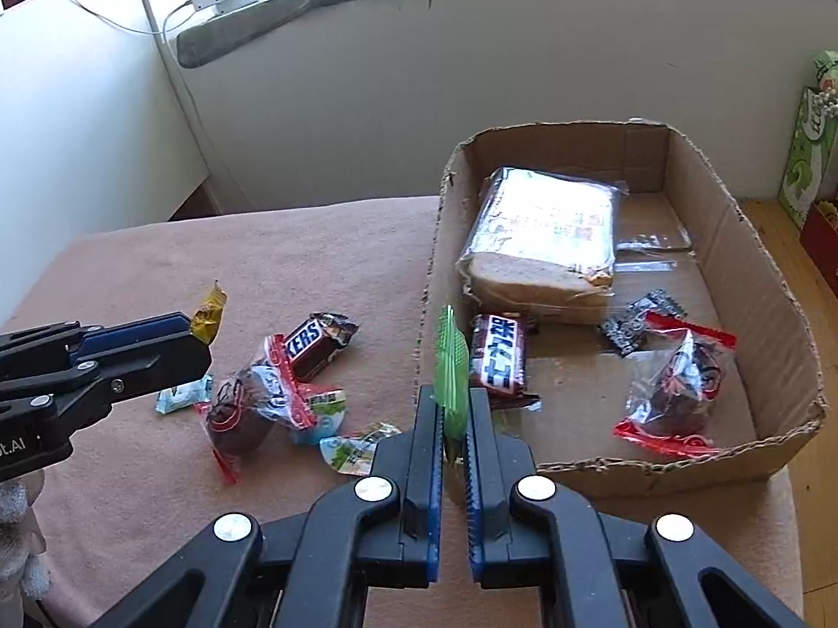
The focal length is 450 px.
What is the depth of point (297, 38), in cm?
64.6
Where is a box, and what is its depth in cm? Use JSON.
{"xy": [684, 238], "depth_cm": 28.9}
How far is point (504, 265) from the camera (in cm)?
24.6
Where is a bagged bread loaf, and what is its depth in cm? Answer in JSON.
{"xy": [538, 252], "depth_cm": 24.6}
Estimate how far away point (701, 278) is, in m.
0.263
